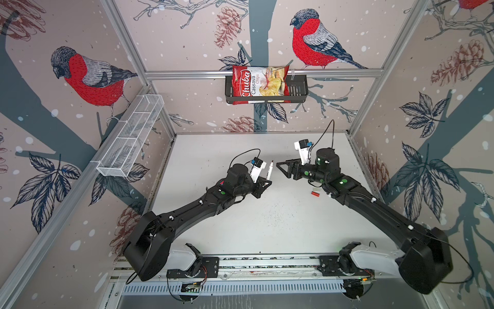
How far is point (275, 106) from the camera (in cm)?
114.0
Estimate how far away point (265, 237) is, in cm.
83.1
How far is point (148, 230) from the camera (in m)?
0.468
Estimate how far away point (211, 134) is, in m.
1.279
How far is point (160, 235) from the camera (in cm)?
41.6
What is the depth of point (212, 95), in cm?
105.3
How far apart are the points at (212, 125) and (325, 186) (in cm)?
85.2
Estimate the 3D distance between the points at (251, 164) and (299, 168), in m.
0.181
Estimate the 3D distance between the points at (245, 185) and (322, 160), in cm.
28.6
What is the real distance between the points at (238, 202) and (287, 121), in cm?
70.9
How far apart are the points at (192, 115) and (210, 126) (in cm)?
13.2
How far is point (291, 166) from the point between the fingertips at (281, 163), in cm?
9.6
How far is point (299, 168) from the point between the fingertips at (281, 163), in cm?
10.7
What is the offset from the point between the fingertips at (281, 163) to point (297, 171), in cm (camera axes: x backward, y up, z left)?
10.3, -2.0, -4.1
